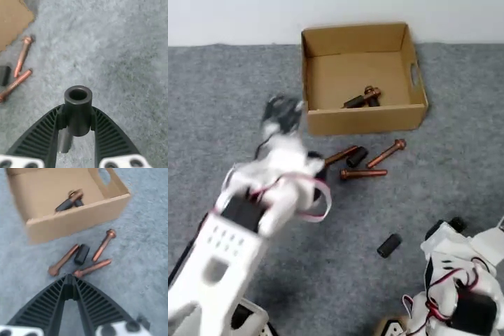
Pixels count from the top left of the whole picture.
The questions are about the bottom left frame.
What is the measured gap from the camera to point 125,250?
311 mm

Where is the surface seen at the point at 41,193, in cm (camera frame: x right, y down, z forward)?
(-9.2, -12.8, 34.4)

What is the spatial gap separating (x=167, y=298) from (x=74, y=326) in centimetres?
17.0

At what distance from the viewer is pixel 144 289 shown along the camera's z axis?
283 mm

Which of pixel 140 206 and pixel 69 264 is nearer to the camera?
pixel 69 264

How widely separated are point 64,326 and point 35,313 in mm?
171

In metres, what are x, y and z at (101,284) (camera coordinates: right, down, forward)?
(0.030, 0.057, 0.274)

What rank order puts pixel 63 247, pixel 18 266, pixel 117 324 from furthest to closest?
pixel 63 247
pixel 18 266
pixel 117 324

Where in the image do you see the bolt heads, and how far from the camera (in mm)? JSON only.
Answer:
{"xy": [53, 271], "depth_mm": 257}

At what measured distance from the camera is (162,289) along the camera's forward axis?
288mm

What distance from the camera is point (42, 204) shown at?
331 millimetres

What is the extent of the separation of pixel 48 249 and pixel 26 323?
21.5 centimetres

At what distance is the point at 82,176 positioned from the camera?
1.276 ft

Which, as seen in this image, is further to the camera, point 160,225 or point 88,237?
point 160,225

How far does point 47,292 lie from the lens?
0.338ft

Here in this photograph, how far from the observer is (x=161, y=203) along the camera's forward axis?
38.9 cm

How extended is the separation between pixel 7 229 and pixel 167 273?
31.2 cm

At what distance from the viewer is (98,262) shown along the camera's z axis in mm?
285
